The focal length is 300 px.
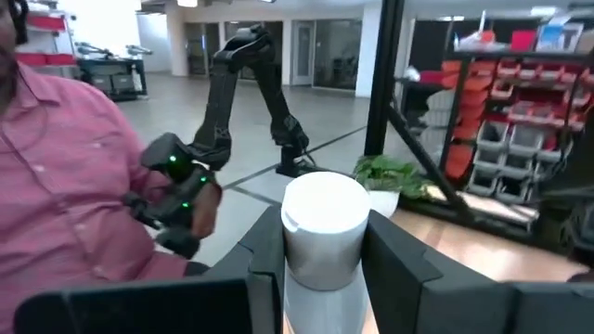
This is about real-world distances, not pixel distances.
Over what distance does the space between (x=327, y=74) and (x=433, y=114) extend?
3.454m

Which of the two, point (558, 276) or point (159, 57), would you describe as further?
point (159, 57)

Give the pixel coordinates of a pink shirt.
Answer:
(64, 186)

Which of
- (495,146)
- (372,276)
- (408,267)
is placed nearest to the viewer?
(408,267)

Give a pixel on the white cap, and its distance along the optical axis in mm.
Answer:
[319, 284], 93 mm

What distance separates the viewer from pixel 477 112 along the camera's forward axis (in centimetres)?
238.9

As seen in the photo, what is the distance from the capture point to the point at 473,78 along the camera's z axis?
237.0 centimetres

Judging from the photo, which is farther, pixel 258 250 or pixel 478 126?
pixel 478 126

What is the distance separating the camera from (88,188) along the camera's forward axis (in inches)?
21.72

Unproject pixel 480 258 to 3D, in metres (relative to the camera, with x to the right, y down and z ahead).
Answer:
(0.334, 0.160, 0.546)

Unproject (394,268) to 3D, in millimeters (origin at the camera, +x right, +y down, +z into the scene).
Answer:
(23, 23, 71)

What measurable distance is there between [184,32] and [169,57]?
54.4cm

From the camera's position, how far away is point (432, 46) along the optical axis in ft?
14.886

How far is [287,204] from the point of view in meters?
0.089

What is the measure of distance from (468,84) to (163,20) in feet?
17.535

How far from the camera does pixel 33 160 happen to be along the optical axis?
0.512 m

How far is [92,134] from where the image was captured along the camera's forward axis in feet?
1.940

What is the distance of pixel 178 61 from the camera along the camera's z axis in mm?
5791

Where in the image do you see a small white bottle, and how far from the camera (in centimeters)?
(323, 223), 8.3 centimeters

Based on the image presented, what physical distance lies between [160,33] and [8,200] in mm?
6013
